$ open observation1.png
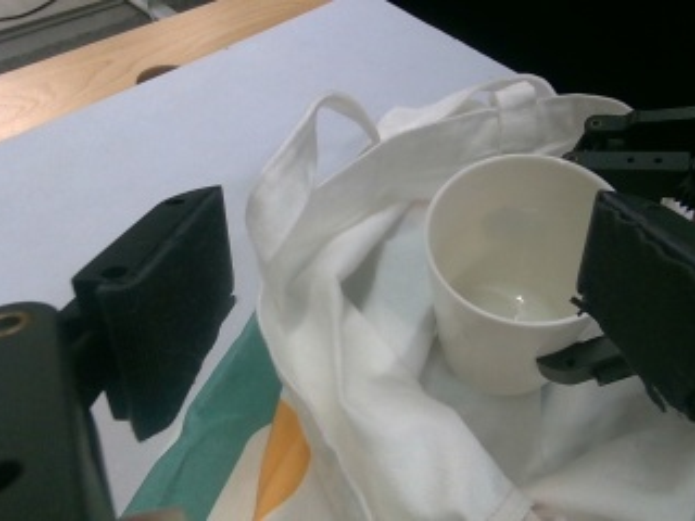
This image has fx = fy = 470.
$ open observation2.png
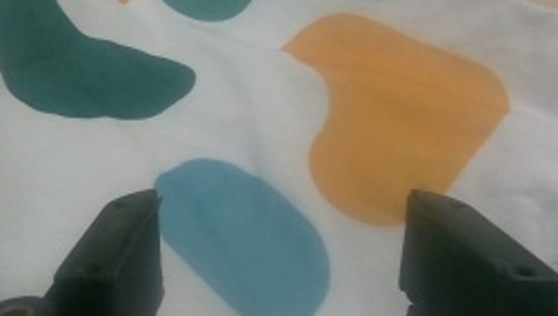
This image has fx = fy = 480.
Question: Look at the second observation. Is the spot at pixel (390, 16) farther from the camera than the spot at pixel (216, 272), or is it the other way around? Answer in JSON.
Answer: {"estimate": "spot at pixel (390, 16)"}

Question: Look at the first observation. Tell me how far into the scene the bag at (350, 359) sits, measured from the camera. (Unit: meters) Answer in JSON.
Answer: {"estimate_m": 0.200}

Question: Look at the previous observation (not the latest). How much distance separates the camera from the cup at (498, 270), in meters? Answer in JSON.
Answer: {"estimate_m": 0.233}

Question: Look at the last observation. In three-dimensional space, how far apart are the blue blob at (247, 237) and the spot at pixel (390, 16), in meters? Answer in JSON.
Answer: {"estimate_m": 0.142}

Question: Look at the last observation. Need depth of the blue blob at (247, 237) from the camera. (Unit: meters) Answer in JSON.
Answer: {"estimate_m": 0.162}

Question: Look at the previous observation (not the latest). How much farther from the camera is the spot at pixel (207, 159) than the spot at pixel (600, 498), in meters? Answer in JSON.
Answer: {"estimate_m": 0.156}

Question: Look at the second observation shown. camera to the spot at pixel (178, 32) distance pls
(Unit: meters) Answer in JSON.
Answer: {"estimate_m": 0.254}

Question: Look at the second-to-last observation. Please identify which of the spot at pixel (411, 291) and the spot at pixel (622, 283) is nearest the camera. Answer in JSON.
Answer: {"estimate": "spot at pixel (622, 283)"}

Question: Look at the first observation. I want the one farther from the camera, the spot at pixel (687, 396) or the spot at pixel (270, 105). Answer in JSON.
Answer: {"estimate": "spot at pixel (270, 105)"}

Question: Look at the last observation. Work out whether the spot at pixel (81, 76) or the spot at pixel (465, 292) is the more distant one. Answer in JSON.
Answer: {"estimate": "spot at pixel (81, 76)"}

